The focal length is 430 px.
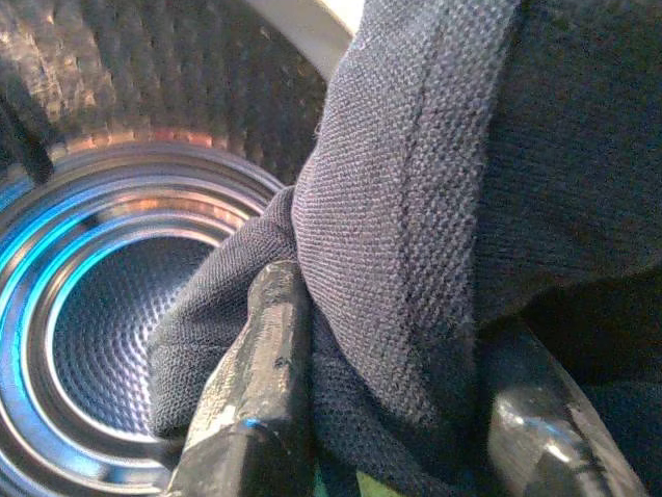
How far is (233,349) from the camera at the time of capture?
0.224 feet

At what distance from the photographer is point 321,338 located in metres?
0.07

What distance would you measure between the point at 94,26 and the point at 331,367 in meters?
0.43

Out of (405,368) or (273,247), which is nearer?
(405,368)

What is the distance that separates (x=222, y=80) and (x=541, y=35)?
1.467ft

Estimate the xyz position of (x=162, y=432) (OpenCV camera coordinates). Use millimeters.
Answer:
(-36, 40, 91)

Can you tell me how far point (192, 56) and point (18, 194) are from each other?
0.991 ft

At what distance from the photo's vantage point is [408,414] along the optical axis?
0.197ft

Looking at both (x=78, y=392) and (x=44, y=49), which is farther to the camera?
(x=78, y=392)

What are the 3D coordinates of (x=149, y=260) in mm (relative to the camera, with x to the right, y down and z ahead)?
(-260, 17, 607)

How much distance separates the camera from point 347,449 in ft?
0.20

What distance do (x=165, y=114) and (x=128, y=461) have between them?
44.8 centimetres

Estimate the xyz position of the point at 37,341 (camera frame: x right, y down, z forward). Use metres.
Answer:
(-0.375, 0.119, 0.542)

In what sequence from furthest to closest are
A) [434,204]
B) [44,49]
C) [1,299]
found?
[1,299]
[44,49]
[434,204]

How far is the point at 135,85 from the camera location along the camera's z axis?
47.1 cm

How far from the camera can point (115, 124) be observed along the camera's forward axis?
0.54 meters

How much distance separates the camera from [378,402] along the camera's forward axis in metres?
0.06

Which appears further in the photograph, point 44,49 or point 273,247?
point 44,49

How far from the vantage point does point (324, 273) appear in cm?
6.7

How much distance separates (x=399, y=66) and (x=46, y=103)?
51.9 centimetres

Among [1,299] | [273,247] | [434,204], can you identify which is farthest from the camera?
[1,299]

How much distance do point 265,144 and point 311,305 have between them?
519 millimetres

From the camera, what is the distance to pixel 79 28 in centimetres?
37.9
